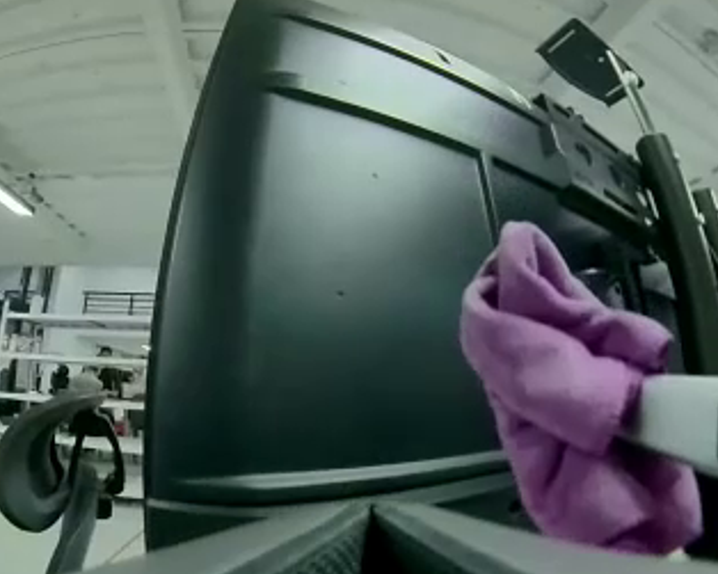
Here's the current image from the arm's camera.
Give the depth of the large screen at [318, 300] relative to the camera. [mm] Roughly 252 mm
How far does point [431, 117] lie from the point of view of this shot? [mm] Roughly 378 mm
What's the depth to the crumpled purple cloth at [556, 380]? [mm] Roughly 116 mm
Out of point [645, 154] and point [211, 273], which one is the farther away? Point [645, 154]
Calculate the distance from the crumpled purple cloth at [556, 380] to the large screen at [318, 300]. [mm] Roughly 173 mm
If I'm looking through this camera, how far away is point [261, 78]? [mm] Roughly 309 mm
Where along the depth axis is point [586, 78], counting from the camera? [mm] Roughly 644 mm
